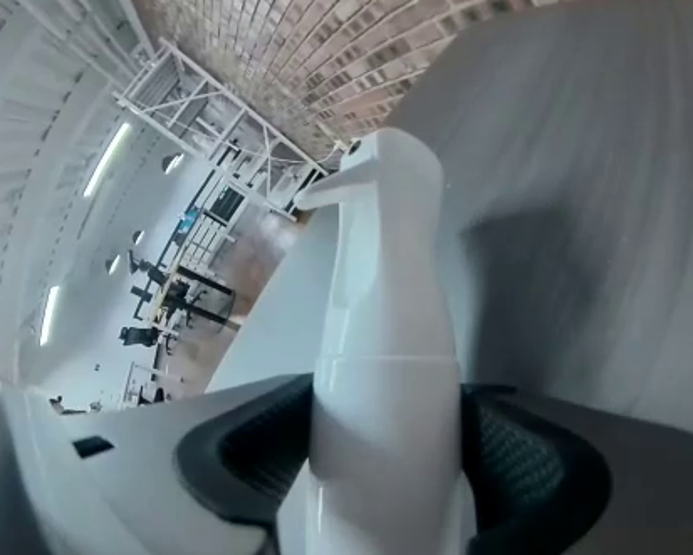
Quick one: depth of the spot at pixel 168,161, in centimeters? Roughly 379.7 cm.
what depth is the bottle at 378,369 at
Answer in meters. Roughly 0.076 m.
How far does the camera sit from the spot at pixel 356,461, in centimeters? Roughly 7.2 cm.
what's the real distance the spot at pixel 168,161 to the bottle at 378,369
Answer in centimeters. Roughly 527.3 cm.
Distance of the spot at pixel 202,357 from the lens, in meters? Roughly 2.940 m.
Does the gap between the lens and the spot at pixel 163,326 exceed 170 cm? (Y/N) Y.
